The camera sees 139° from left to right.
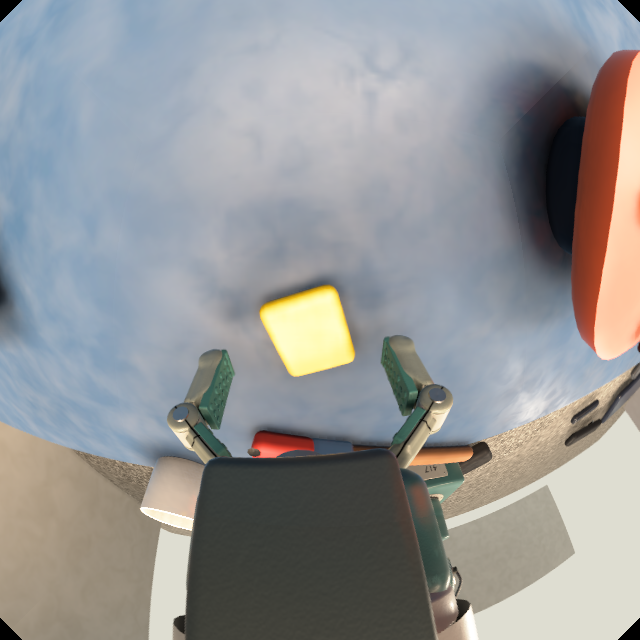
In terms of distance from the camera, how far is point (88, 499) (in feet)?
6.458

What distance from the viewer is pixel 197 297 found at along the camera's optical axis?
0.126m

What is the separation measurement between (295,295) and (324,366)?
0.045 m

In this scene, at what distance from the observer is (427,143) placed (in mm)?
91

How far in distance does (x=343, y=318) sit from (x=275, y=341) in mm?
36

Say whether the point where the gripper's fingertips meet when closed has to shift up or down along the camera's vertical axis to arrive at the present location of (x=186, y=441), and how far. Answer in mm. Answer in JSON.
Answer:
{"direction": "down", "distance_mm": 28}

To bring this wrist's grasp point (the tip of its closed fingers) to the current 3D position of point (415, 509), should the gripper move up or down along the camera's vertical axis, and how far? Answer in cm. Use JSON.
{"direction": "down", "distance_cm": 2.4}

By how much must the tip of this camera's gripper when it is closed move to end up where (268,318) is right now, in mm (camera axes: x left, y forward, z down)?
(18, 5, -17)

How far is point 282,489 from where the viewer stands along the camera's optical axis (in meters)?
0.032

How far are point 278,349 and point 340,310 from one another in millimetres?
39

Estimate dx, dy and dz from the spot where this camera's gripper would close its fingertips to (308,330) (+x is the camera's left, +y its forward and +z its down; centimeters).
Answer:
(-0.1, 1.0, -1.1)

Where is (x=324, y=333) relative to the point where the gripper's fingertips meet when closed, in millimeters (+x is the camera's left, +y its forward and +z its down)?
(-9, 12, -9)

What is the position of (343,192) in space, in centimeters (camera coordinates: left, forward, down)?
(-1.0, 10.3, -5.5)

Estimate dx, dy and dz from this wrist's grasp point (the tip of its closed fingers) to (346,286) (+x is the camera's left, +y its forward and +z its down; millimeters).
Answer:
(-20, 10, -33)

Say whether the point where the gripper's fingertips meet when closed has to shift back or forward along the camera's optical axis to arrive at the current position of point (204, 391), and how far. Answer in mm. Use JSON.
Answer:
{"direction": "back", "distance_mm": 27}

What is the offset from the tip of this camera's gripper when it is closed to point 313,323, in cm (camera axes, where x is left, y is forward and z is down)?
(-0.3, 0.8, -1.4)

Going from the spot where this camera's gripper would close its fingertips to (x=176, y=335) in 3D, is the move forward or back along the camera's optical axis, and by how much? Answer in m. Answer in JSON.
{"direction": "forward", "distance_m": 0.019}

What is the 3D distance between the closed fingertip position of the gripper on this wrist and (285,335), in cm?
1.7

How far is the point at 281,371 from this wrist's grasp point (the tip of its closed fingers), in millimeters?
46

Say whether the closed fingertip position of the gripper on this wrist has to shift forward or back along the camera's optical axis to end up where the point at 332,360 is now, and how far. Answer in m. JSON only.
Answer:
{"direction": "forward", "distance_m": 0.022}
